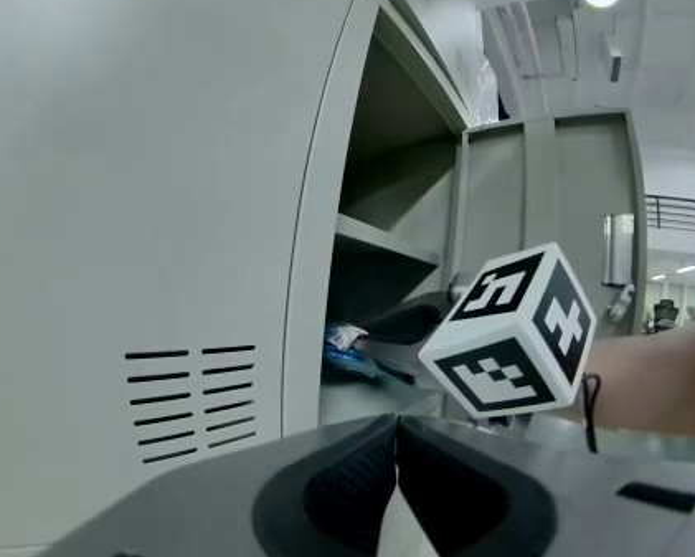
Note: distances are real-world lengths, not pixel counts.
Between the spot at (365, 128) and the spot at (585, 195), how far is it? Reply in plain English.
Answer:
The direct distance between the spot at (585, 195) and the spot at (365, 128) works out to 38.3 cm.
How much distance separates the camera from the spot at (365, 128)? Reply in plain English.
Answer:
As far as I can tell, the spot at (365, 128) is 43.5 cm from the camera.
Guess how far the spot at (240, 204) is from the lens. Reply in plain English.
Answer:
Looking through the camera, the spot at (240, 204) is about 13.0 cm away.
